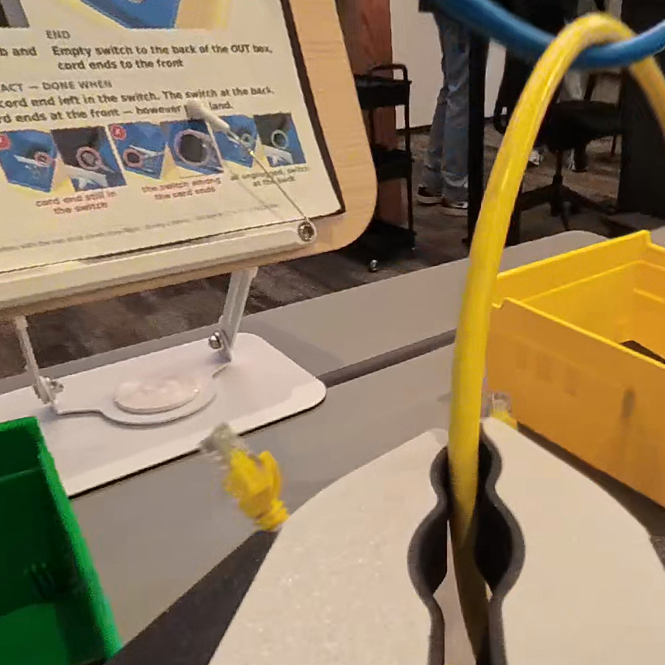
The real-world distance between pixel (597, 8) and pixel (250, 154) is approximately 3.227 m.
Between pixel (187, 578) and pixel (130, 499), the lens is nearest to pixel (187, 578).
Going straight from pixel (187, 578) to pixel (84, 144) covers 0.244 m.
